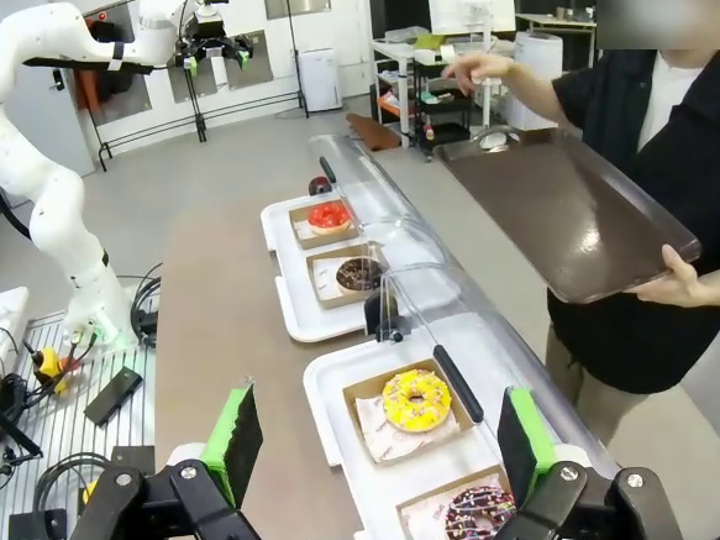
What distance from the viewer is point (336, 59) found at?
3885 millimetres

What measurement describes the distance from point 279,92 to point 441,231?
8.724 ft

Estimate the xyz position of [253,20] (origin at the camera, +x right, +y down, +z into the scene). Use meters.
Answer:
(-0.972, -2.298, 3.646)

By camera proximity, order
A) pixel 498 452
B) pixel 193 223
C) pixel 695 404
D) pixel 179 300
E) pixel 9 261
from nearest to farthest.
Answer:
pixel 498 452
pixel 179 300
pixel 193 223
pixel 695 404
pixel 9 261

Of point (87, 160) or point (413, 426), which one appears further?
point (87, 160)

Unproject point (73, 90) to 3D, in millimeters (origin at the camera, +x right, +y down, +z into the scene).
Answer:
(-2650, -1663, 3361)

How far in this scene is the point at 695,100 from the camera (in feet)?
1.349

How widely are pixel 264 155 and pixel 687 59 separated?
11.025 feet

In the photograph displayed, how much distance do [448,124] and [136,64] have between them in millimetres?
2667

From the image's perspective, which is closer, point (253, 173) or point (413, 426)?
point (413, 426)

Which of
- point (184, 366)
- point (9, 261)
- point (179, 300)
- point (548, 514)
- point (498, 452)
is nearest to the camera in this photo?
point (548, 514)

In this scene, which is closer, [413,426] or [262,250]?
[413,426]

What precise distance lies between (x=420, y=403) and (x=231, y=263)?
52.1cm

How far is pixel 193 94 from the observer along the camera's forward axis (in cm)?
389.2

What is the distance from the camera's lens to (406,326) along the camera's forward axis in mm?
673

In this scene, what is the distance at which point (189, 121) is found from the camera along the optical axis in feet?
13.456

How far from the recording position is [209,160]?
3.548 meters

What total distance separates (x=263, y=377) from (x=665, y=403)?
161.5 centimetres

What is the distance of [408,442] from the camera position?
22.16 inches

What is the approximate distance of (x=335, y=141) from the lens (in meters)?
0.894

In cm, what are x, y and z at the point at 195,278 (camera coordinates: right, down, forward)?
(-33.9, 1.8, 89.1)

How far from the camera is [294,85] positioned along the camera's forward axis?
4.173 m

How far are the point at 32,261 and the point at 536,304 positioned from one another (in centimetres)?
322.3
